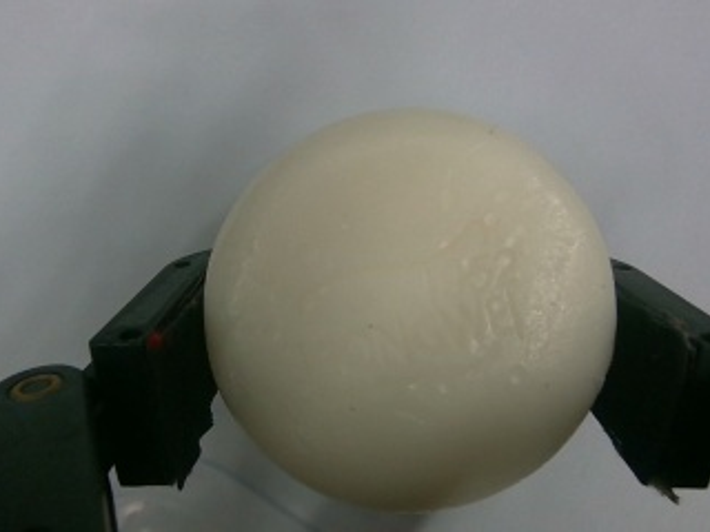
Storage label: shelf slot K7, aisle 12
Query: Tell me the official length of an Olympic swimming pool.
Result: An Olympic swimming pool is 50 metres long.
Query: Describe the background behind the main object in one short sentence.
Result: The background is a plain, pale grey-white surface.
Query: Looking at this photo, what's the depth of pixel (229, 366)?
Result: Around 7.1cm.
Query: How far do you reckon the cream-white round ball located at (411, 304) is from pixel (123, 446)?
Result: Around 4.7cm, point to point.
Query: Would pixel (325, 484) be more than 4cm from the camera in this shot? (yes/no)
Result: Yes.
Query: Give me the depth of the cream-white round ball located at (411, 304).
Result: I'd estimate 6.6cm.
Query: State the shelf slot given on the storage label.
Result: The shelf slot is K7.
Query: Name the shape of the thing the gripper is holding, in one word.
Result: Ball
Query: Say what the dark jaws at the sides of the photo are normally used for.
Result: They are normally used for gripping and holding objects.
